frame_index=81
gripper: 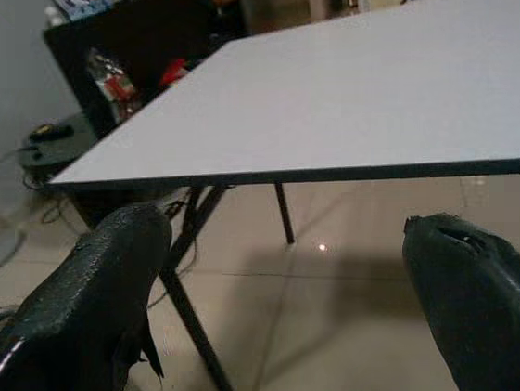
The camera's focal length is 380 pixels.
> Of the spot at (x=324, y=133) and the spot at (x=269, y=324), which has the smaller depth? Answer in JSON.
{"value": "spot at (x=324, y=133)"}
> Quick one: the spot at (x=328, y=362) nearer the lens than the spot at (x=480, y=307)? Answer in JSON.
{"value": false}
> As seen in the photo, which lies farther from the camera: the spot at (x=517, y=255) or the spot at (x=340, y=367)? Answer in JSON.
{"value": "spot at (x=340, y=367)"}
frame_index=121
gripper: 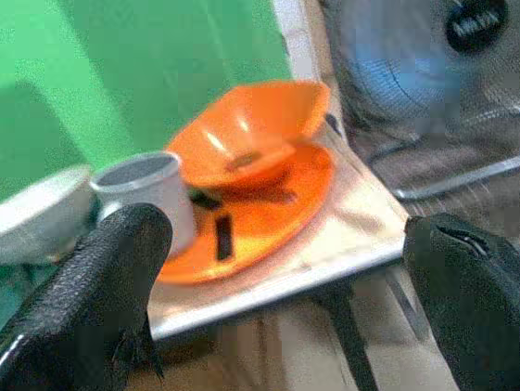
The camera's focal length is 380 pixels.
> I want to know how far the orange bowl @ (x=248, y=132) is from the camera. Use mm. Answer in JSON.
{"value_mm": 474}
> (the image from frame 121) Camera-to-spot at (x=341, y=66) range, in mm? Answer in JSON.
{"value_mm": 704}
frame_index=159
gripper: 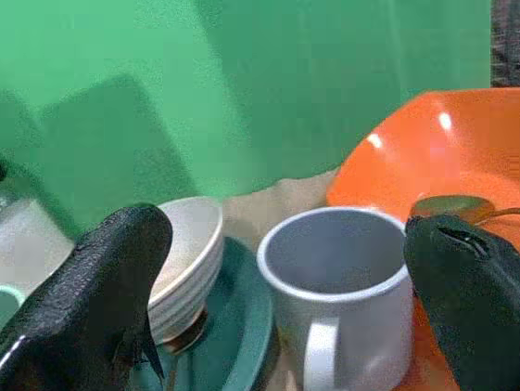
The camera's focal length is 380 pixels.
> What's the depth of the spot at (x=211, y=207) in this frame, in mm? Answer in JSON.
{"value_mm": 324}
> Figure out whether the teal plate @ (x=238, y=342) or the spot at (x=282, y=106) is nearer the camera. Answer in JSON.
{"value": "teal plate @ (x=238, y=342)"}
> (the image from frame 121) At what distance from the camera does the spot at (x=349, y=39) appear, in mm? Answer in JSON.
{"value_mm": 657}
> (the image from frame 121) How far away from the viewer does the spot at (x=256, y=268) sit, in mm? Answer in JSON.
{"value_mm": 321}
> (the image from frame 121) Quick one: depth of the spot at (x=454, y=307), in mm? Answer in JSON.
{"value_mm": 78}
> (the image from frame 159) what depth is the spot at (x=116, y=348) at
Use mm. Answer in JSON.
{"value_mm": 69}
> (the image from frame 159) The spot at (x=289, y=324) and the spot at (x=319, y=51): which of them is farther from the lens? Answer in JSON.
{"value": "spot at (x=319, y=51)"}
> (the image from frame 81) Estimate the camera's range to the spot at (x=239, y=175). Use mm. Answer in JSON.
{"value_mm": 412}
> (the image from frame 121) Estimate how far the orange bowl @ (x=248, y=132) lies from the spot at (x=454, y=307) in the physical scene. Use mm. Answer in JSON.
{"value_mm": 412}
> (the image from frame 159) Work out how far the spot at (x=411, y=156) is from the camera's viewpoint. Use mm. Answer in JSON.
{"value_mm": 328}
